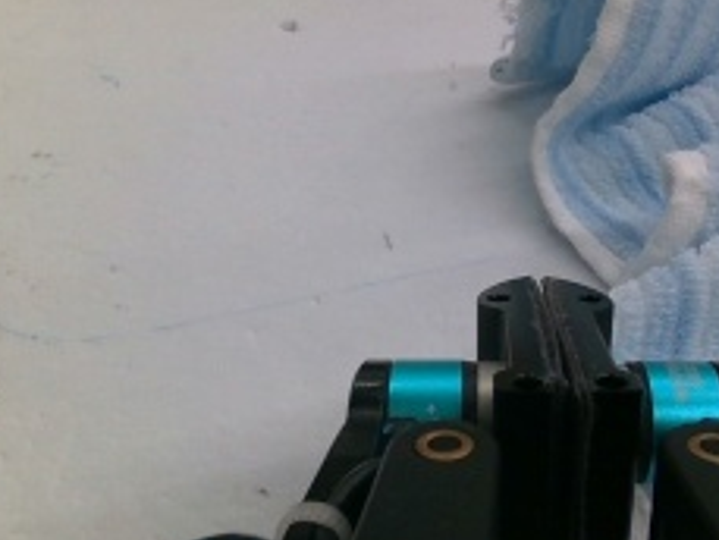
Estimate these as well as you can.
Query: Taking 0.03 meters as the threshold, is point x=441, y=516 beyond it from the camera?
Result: Yes.
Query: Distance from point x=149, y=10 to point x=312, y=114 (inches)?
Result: 2.9 inches.
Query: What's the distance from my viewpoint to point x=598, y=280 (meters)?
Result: 0.157 meters.
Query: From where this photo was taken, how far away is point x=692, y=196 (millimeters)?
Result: 150 millimeters.
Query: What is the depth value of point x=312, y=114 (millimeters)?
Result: 199 millimeters.
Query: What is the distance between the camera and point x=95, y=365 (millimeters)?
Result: 141 millimeters.
